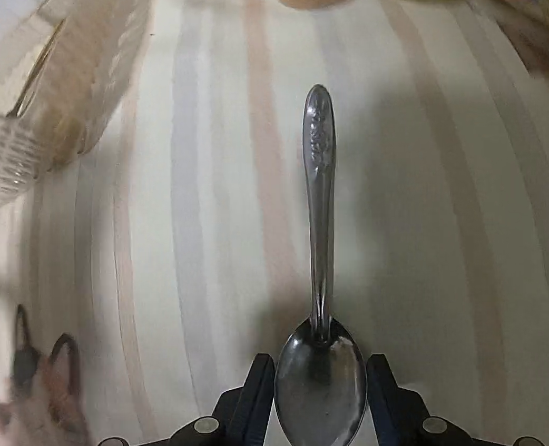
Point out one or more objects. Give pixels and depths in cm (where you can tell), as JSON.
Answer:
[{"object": "pale striped table", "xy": [196, 218], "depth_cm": 13.7}, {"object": "metal spoon", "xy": [321, 303], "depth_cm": 10.6}, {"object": "clear plastic organizer", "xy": [32, 97]}]

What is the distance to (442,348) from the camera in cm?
10.2

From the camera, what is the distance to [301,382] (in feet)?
0.34

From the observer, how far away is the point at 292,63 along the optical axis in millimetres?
145

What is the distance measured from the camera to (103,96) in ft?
0.57

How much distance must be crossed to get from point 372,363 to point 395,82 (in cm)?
11.8

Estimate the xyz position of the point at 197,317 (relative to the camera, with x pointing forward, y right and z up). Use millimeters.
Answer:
(129, -33, -38)

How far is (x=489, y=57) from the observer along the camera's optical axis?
12.2 cm

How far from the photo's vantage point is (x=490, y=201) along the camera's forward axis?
4.29 inches

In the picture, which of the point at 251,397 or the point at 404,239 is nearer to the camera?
the point at 251,397

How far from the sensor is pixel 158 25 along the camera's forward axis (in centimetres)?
17.9

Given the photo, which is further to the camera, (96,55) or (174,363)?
(96,55)

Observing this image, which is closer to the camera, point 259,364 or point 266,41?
point 259,364

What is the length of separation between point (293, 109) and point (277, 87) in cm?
1.6

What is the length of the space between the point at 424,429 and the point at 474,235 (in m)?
0.08

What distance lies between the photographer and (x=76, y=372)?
13.5 centimetres

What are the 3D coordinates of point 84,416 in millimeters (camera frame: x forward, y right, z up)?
(126, -104, -92)

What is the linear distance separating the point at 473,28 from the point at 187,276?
0.19m
